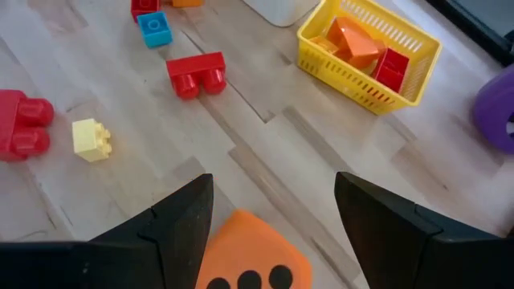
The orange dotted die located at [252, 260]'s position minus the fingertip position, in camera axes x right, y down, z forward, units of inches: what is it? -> (-0.5, 2.5, 2.9)
